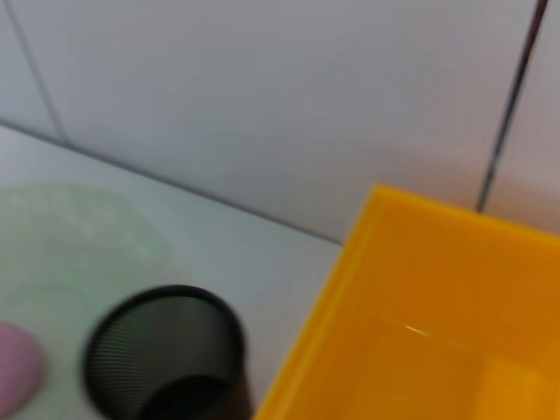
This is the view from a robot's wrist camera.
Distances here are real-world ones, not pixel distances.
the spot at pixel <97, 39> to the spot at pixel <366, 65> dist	22 centimeters.
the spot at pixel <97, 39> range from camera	43 centimeters.
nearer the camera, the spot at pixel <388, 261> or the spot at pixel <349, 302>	The spot at pixel <349, 302>.
